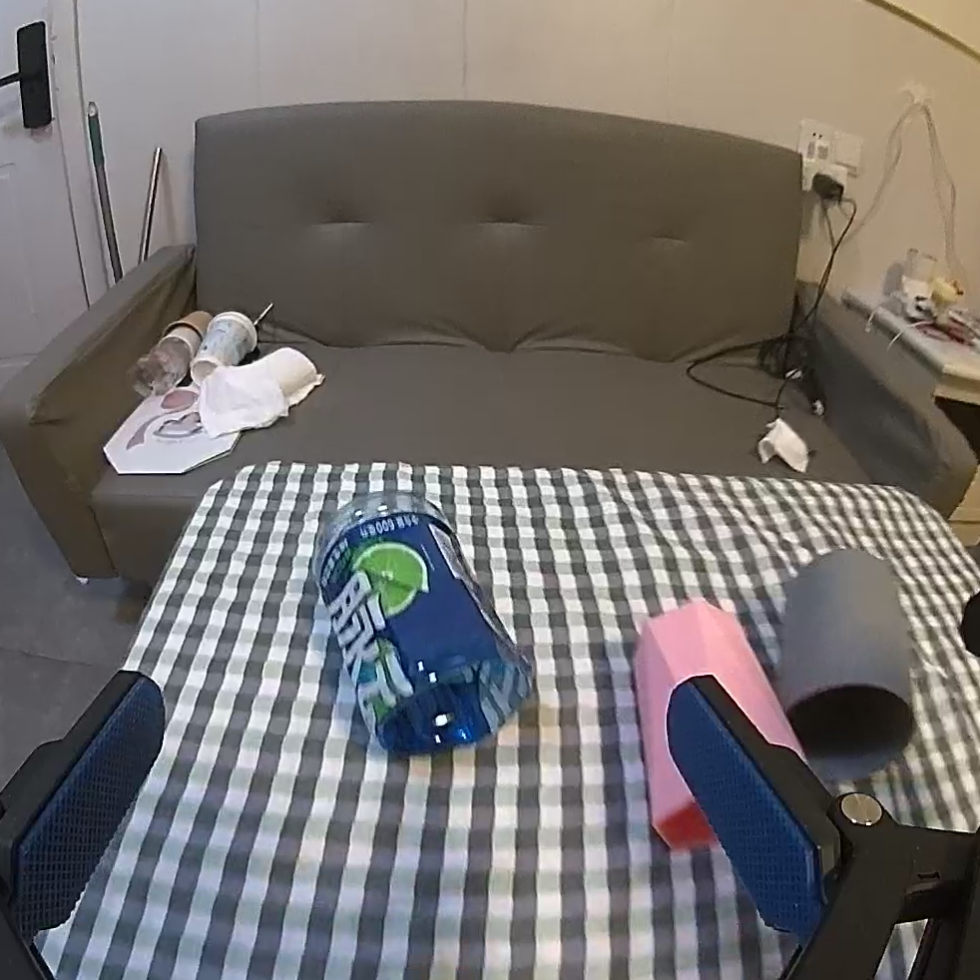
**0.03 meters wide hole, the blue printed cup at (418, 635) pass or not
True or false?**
false

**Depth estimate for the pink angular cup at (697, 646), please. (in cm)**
23.2

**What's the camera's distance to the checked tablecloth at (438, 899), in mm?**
198

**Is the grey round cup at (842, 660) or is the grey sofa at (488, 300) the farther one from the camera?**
grey sofa

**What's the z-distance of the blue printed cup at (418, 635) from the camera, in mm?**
228

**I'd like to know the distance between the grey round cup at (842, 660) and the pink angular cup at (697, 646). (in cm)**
6.7

